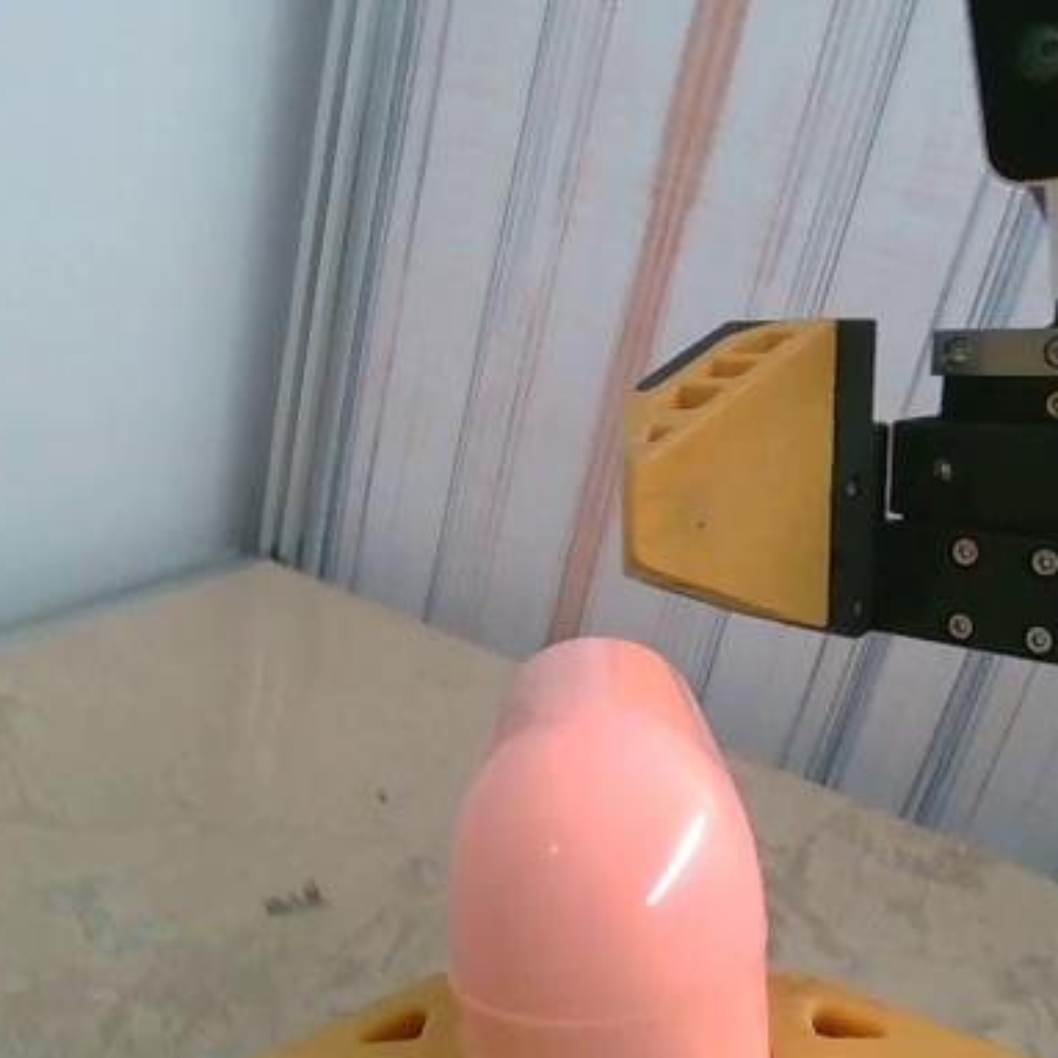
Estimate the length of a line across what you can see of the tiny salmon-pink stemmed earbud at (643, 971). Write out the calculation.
Real size ≈ 2.0 cm
Opposite edges: (451, 976), (763, 968)
Apparent size = sqrt((763 - 451)^2 + (976 - 968)^2) = 312 px
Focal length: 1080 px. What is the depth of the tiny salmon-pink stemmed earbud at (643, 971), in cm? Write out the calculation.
Depth = focal length * real size / apparent size = 1080 * 2.0 / 312 = 6.9 cm
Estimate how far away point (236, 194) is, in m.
0.799
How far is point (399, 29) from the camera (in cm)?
76.4
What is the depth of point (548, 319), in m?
0.785
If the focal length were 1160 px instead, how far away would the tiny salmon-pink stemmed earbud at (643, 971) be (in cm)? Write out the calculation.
Depth = focal length * real size / apparent size = 1160 * 2.0 / 312 = 7.4 cm
